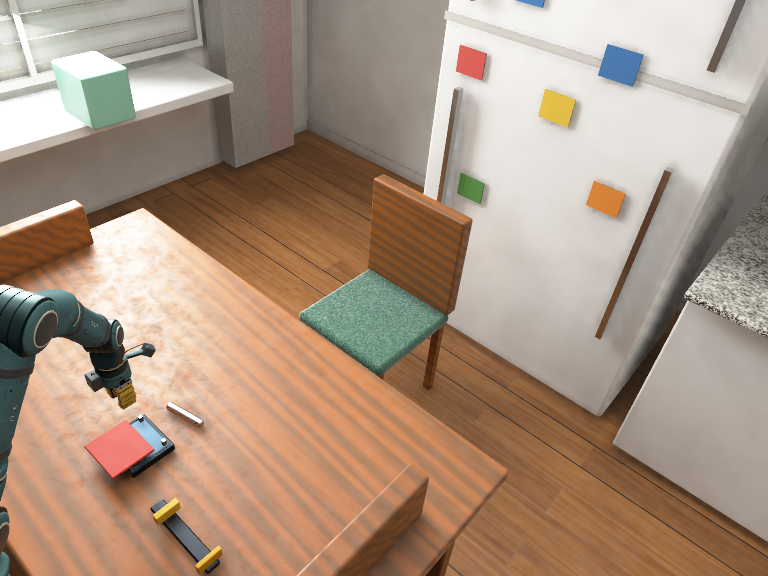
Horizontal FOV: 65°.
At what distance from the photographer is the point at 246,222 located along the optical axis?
11.876ft

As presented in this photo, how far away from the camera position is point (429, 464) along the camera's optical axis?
155.6 centimetres

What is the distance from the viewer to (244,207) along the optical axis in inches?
147.35

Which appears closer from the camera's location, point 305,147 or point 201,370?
point 201,370

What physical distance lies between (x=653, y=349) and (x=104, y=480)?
258.0cm

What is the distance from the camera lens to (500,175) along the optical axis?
242.0cm

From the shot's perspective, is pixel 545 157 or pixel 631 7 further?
pixel 545 157

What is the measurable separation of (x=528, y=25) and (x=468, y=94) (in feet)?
1.183

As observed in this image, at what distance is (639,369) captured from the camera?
2.917m

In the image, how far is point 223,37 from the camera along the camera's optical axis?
11.377 ft

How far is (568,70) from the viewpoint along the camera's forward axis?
2.041 m

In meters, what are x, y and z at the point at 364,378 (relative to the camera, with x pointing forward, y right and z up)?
(1.764, -0.057, -0.266)

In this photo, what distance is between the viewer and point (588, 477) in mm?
2427

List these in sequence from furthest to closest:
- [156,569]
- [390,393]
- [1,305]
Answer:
1. [390,393]
2. [156,569]
3. [1,305]

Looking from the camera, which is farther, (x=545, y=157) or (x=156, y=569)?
(x=545, y=157)

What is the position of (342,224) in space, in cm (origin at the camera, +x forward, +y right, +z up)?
(368.0, -25.4, 38.9)

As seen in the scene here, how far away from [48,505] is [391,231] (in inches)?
58.88

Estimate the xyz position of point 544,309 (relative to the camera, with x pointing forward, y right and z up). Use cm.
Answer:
(258.0, 68.9, -9.2)

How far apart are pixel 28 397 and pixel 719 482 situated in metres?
2.353

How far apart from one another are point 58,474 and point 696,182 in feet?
6.602

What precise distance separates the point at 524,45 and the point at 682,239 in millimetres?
863

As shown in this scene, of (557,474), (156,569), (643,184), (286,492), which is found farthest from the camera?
(557,474)

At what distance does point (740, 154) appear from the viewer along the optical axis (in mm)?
2059
